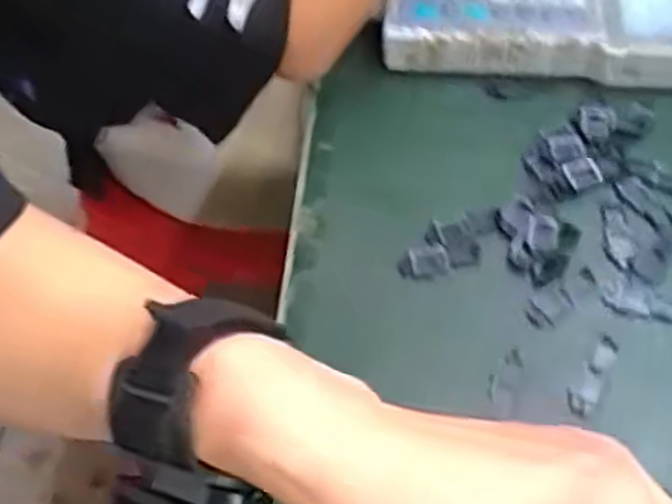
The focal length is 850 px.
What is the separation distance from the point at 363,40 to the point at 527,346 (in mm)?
217

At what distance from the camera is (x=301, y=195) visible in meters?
0.448

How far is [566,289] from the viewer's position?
0.399 metres

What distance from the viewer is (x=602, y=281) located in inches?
15.70

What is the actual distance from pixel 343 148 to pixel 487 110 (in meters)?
0.085

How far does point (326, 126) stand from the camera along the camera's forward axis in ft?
1.554

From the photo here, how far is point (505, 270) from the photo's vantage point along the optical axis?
16.15 inches

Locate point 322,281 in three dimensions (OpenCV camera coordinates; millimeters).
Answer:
(-6, 14, 418)

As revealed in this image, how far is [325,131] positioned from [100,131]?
0.958ft

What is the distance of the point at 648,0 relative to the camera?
18.53 inches

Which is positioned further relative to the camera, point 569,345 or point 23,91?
point 23,91

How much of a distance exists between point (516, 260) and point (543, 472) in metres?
0.192

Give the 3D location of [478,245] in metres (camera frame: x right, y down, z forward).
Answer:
(0.072, -0.004, 0.421)

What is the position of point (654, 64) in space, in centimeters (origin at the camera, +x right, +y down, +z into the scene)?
(17.9, -10.5, 45.4)

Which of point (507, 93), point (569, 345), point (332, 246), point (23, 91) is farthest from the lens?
point (23, 91)

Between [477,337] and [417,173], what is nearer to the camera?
[477,337]

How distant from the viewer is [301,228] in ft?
1.435

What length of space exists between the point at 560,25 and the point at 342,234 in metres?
0.177

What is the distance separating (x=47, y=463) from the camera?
1.116 m

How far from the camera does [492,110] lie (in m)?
0.474

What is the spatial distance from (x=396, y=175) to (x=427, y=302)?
82 millimetres

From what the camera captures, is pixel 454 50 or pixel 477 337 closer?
pixel 477 337

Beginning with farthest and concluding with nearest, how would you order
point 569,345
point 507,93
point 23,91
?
point 23,91 → point 507,93 → point 569,345
